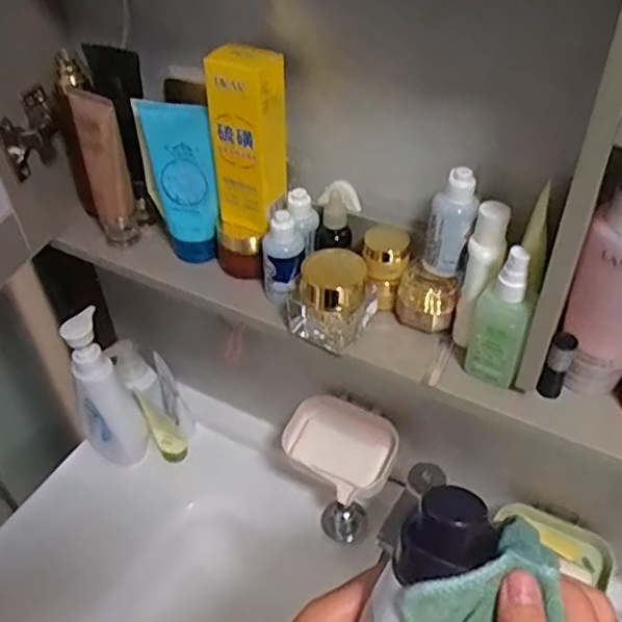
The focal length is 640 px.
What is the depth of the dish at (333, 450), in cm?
79.5
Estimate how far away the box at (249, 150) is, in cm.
57.1
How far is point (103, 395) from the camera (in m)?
0.848
